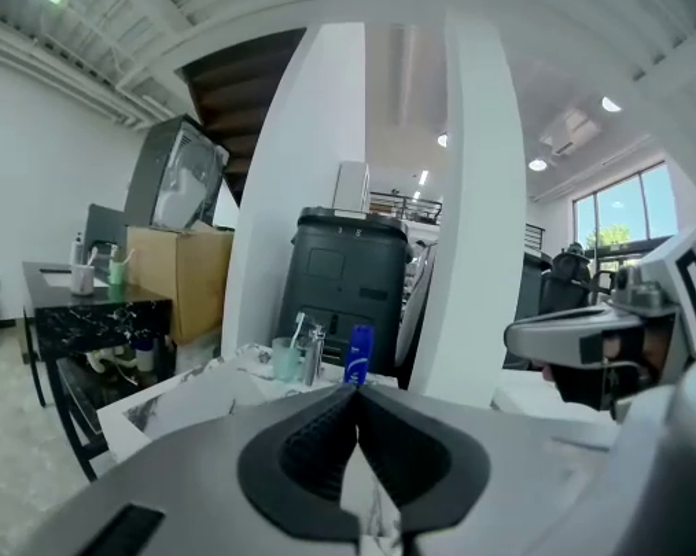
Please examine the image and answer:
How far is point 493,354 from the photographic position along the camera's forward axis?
0.480 m

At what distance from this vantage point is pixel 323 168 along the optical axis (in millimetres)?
1512

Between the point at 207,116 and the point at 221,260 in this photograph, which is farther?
the point at 207,116

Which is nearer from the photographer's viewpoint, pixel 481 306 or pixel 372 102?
pixel 481 306

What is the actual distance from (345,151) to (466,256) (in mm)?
2048

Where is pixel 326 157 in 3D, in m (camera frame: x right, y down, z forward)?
(-0.176, -0.969, 1.523)

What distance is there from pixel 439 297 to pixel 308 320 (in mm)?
548

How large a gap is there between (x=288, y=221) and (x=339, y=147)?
1.178 metres

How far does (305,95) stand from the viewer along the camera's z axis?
965 millimetres

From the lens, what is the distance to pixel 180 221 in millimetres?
1224

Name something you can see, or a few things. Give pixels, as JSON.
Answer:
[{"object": "blue bottle", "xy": [360, 354]}]

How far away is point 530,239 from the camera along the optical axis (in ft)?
14.414

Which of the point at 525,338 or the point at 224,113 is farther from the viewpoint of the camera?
the point at 224,113

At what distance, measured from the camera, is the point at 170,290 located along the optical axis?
667 mm

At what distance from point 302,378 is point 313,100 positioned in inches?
59.29

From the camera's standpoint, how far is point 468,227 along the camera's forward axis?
1.651ft

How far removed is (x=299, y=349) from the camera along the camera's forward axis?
519mm

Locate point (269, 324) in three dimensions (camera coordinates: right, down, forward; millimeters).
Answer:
(-445, 264, 1117)
